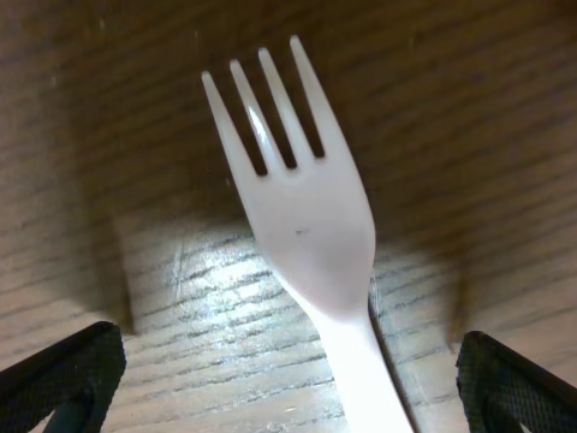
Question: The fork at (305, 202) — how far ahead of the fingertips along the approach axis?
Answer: 8 millimetres forward.

